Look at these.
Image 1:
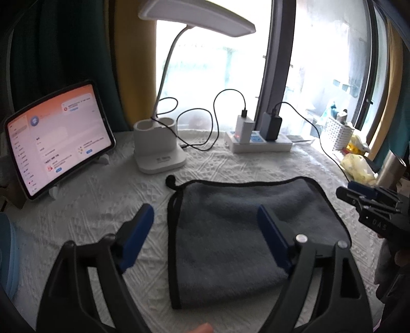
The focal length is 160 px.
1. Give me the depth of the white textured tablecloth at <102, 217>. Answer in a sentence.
Looking through the camera, the white textured tablecloth at <102, 217> is about 19.4 centimeters away.
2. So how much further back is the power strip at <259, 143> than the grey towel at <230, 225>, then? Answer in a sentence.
The depth of the power strip at <259, 143> exceeds that of the grey towel at <230, 225> by 16.5 centimeters.
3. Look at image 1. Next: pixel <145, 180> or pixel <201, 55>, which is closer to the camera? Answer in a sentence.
Out of pixel <145, 180> and pixel <201, 55>, closest to the camera is pixel <145, 180>.
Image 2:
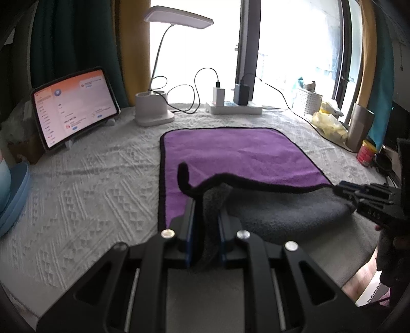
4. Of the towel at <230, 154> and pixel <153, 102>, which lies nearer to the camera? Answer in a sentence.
Between pixel <153, 102> and the towel at <230, 154>, the nearer to the camera turns out to be the towel at <230, 154>.
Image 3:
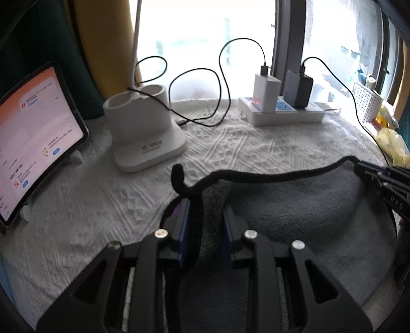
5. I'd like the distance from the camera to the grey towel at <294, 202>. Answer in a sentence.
The grey towel at <294, 202> has a depth from the camera of 13.4 centimeters.
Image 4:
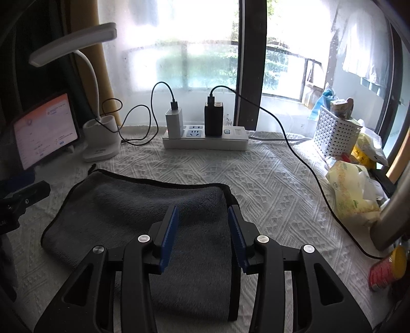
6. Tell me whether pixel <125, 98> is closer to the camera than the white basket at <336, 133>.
no
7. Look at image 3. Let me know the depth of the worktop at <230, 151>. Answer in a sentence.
The distance from the camera to the worktop at <230, 151> is 20.2 centimeters.
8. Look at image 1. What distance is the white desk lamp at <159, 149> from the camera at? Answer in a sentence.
The white desk lamp at <159, 149> sits 31.3 centimeters from the camera.
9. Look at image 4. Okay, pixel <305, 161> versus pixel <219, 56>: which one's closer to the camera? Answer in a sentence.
Of pixel <305, 161> and pixel <219, 56>, nearest the camera position is pixel <305, 161>.
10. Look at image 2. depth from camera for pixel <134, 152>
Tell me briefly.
Pixel <134, 152> sits 27.3 centimeters from the camera.
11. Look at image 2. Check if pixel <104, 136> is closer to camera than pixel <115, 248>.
no
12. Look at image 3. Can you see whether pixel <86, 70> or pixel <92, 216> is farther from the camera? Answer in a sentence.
Looking at pixel <86, 70> and pixel <92, 216>, the one further back is pixel <86, 70>.
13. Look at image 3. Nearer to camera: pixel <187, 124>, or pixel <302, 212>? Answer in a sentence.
Checking pixel <187, 124> against pixel <302, 212>, the one with less depth is pixel <302, 212>.
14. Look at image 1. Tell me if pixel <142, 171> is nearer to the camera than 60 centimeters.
yes
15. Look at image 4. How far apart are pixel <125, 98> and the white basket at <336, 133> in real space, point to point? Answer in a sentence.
The distance from pixel <125, 98> to the white basket at <336, 133> is 62.7 centimeters.
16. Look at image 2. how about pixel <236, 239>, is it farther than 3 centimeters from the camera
yes
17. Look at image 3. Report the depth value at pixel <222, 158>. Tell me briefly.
Pixel <222, 158> appears at a camera distance of 19.4 centimeters.
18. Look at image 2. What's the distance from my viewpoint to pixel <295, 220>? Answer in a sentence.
From the look of it, pixel <295, 220> is 12.2 centimeters from the camera.
